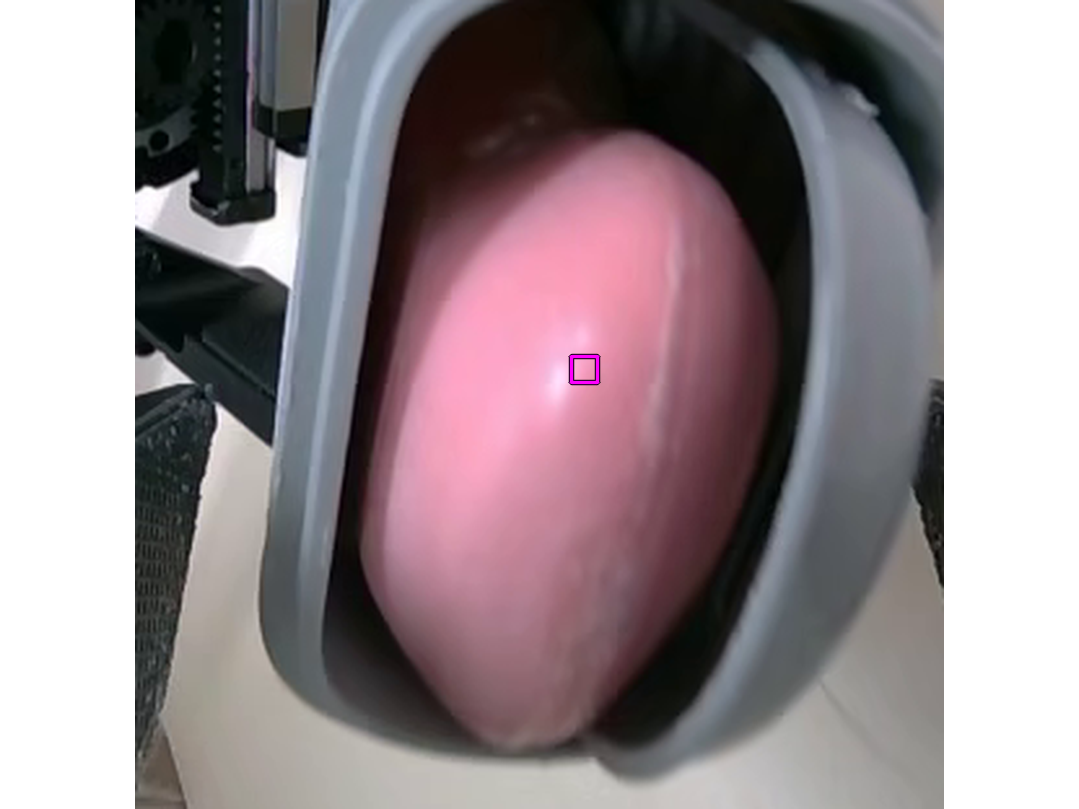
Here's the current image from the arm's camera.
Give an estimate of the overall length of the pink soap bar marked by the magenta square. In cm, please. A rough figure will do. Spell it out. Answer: Four centimetres.
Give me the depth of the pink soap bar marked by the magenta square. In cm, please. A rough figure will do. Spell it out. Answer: Six centimetres.
